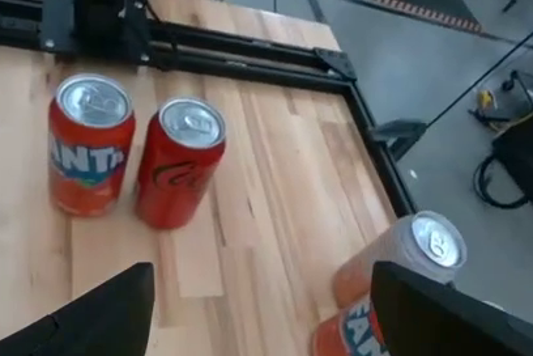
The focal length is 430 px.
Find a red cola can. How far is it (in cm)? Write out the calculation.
Pixel: (186, 130)
Endpoints: (143, 156), (213, 171)
Apparent span = sqrt((213 - 143)^2 + (171 - 156)^2) = 72 px
Actual span ≈ 5.8 cm
Depth = focal length * actual span / apparent span = 430 * 5.8 / 72 = 34.6 cm
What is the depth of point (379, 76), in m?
2.378
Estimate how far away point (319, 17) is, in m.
2.526
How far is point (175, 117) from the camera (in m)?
0.334
